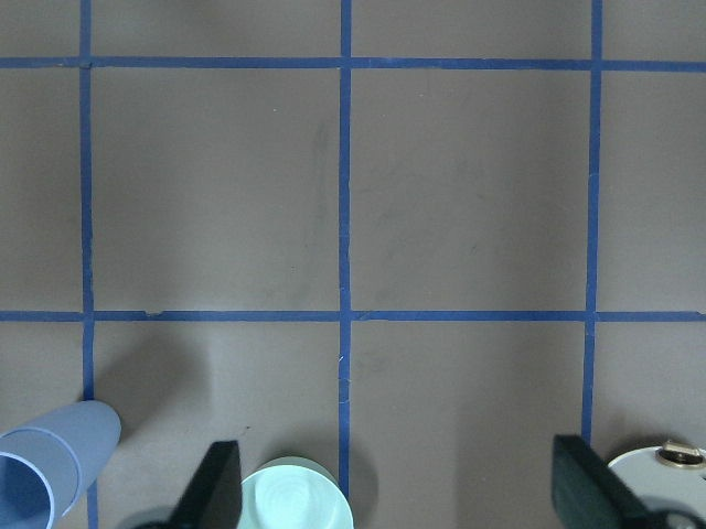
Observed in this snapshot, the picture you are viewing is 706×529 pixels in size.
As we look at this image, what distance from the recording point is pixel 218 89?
477 mm

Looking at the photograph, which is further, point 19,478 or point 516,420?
point 516,420

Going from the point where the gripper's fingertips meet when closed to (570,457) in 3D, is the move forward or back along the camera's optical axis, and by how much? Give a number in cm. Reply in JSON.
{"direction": "back", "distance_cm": 2.8}

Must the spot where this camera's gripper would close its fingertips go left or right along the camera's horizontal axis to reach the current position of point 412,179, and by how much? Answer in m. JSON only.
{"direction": "right", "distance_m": 0.042}

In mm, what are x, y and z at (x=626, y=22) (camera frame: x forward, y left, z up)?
(476, -253, 226)

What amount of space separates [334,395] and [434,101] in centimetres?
29.5

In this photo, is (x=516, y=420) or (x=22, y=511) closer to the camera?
(x=22, y=511)

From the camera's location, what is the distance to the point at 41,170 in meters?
0.481

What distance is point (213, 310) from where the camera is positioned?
1.611 ft

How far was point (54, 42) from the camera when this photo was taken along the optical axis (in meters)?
0.473

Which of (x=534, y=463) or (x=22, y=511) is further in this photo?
(x=534, y=463)

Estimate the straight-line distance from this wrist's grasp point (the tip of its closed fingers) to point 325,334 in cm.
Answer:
33.6

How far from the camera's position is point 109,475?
0.502m

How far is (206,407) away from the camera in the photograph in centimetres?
49.7

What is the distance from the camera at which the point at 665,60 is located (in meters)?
0.479

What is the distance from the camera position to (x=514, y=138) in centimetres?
48.3

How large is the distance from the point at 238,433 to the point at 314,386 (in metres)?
0.088

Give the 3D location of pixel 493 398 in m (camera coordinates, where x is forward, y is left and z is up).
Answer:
(0.499, -0.134, -0.130)

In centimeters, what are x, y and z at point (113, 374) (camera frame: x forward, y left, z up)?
(49.5, 23.4, -10.6)

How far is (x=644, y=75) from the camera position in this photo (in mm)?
480

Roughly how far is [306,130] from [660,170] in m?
0.338

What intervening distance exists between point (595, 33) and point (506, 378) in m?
0.336

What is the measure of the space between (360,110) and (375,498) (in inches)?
14.79

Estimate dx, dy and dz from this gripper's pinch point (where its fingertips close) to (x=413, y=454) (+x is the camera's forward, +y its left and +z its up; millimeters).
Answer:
(342, -45, -129)

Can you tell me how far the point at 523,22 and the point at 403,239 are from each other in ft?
0.754
